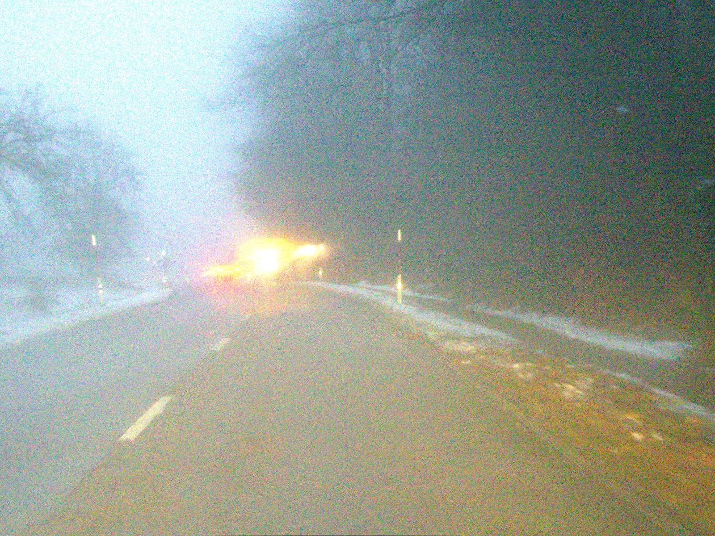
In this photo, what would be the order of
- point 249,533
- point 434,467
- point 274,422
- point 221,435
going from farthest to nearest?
1. point 274,422
2. point 221,435
3. point 434,467
4. point 249,533

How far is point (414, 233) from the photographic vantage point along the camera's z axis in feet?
152

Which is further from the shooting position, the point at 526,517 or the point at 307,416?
the point at 307,416

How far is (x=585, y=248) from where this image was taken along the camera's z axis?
35366 mm

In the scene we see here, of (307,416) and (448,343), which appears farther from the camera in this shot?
(448,343)

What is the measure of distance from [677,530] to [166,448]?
4.66 m

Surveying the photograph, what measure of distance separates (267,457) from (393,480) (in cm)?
144

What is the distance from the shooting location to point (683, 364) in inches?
897

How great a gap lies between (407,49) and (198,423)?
50.5 feet

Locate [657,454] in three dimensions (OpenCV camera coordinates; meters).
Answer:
(2.31, 1.43, 11.84)

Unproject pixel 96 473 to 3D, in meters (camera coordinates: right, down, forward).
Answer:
(-1.83, 1.43, 10.71)

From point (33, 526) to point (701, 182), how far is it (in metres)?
17.3

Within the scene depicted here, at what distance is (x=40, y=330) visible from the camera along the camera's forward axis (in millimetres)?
29836

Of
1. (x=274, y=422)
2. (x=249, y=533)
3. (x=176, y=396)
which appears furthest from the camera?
(x=176, y=396)

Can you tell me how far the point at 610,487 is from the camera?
10.4 meters

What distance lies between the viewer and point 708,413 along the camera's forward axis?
14653mm

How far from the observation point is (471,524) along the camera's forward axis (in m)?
8.94

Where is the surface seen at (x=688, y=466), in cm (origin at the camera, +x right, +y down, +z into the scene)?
(232, 138, 1077)

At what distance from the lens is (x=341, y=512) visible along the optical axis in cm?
935

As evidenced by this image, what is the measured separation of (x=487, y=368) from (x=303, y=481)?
36.1 feet

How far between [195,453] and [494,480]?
2.46 metres

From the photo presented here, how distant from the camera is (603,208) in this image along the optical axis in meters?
37.5

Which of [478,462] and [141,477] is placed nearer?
[141,477]
